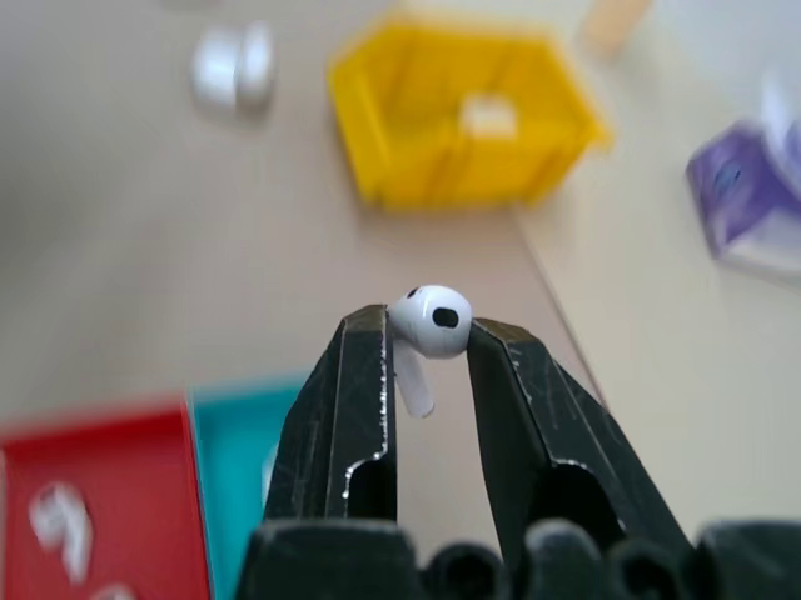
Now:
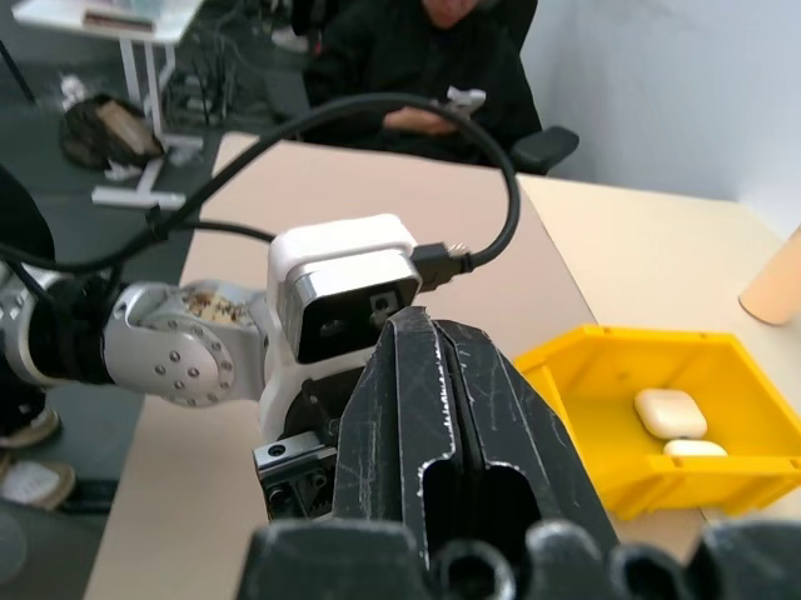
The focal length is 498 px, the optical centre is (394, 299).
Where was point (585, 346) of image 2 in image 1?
[395, 44]
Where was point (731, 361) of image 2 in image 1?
[544, 64]
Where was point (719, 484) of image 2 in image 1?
[511, 165]
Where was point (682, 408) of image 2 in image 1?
[498, 116]
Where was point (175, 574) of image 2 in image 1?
out of view
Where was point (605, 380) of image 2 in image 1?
[424, 90]
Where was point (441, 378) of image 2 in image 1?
on the gripper
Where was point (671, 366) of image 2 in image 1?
[489, 74]
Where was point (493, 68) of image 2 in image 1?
out of view
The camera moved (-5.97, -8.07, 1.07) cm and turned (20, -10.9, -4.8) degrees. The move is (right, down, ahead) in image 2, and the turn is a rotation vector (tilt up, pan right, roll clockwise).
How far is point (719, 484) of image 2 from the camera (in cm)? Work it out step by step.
Match in image 1: (511, 165)
Lens distortion: small
With the camera's turn undone = (511, 165) rotated by (-20, 10.9, 4.8) degrees = (617, 354)
Disparity in y = 354 − 484 = -130 px
Pixels from centre = 354 − 299 = 55 px
Depth = (focal length × move down − pixels from centre × move ahead) / disparity = (498 × (-8.07) − 55 × 1.07) / (-130) = (-4018.86 − 58.85) / (-130) = -4077.71 / (-130) = 31.4 cm
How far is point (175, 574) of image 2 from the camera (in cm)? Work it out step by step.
Match in image 1: out of view, so can't triangulate
Estimated depth ≈ 25.9 cm
